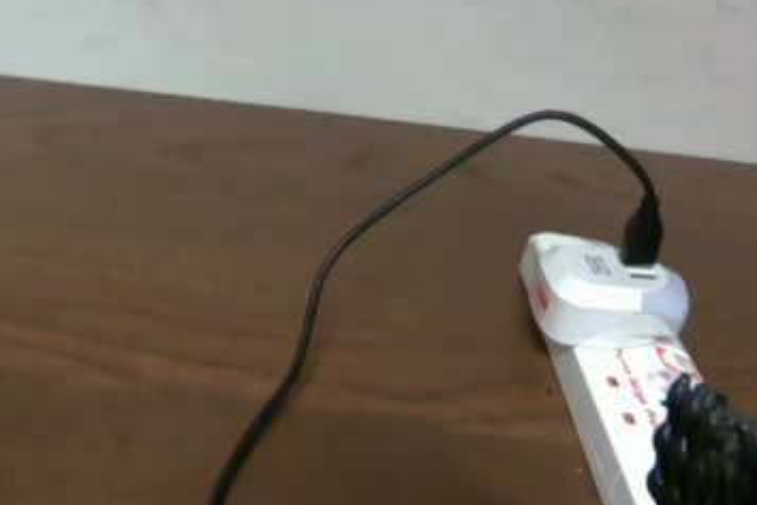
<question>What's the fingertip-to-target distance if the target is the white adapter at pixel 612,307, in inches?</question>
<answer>11</answer>
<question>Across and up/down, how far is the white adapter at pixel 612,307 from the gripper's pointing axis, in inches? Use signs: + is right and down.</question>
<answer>6, 4</answer>
